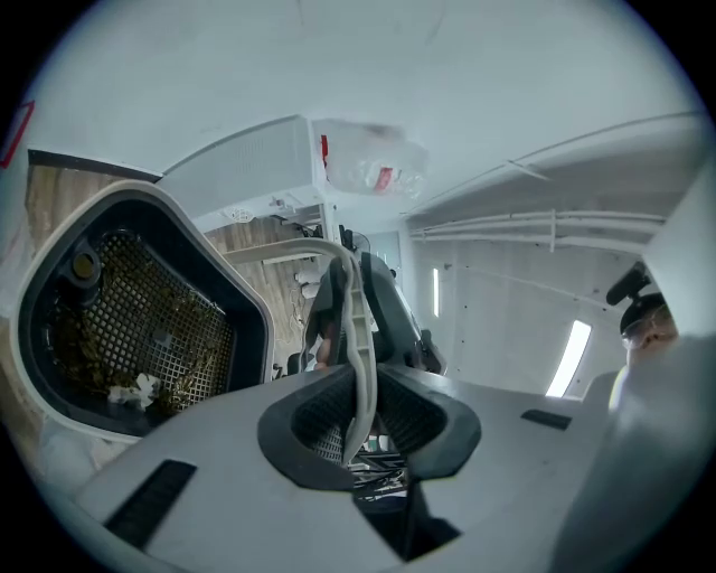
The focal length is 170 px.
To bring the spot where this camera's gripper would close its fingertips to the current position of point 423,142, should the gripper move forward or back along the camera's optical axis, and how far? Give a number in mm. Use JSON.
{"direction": "forward", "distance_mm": 572}

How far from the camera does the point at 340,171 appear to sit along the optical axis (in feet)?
2.040

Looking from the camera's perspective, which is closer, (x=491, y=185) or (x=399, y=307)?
(x=399, y=307)

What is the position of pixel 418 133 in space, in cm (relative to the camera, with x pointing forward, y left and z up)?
(60.7, -27.4, 70.3)

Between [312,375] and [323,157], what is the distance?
76.8 centimetres

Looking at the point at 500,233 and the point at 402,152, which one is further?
the point at 500,233

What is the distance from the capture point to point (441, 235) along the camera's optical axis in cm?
273.0

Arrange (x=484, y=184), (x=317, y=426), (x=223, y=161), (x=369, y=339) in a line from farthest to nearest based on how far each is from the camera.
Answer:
(x=484, y=184), (x=223, y=161), (x=369, y=339), (x=317, y=426)

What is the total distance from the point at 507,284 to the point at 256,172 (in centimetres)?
260.5

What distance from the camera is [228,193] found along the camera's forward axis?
0.496 m

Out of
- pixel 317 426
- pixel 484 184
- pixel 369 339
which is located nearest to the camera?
pixel 317 426

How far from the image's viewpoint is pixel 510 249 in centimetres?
160.8

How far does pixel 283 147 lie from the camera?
17.97 inches

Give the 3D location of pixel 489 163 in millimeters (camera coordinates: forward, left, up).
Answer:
(833, -879, 822)

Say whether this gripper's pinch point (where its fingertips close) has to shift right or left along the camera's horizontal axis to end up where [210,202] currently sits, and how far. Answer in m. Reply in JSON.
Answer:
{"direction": "left", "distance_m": 0.595}

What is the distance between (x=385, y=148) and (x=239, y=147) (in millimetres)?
566

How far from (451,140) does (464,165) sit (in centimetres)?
37.6

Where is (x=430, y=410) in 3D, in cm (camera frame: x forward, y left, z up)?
(6.1, -3.1, -5.5)

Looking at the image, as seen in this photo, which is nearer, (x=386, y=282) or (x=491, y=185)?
(x=386, y=282)

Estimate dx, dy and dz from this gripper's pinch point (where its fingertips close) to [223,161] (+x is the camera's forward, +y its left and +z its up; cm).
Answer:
(34.2, 52.8, 52.3)

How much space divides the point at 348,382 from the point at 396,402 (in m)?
0.031

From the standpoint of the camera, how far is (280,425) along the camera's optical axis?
0.156ft

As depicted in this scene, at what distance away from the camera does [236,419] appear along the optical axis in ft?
0.150

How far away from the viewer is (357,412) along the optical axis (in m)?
0.093

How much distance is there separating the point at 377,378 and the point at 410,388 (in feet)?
0.099

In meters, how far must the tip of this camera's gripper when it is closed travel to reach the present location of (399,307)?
0.044

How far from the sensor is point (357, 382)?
9.6 cm
